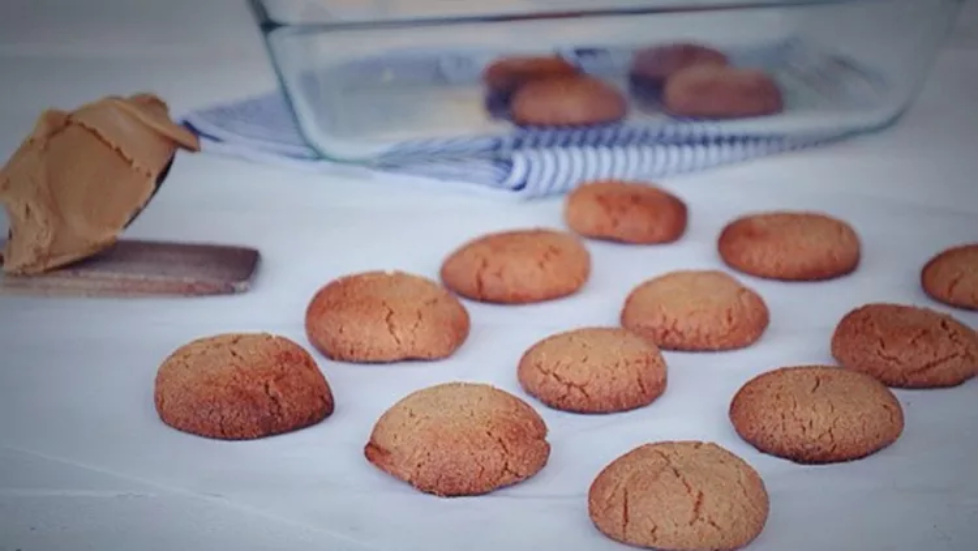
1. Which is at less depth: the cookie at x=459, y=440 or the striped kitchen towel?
the cookie
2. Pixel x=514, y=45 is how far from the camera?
~94.6cm
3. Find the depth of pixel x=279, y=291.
~84.0cm
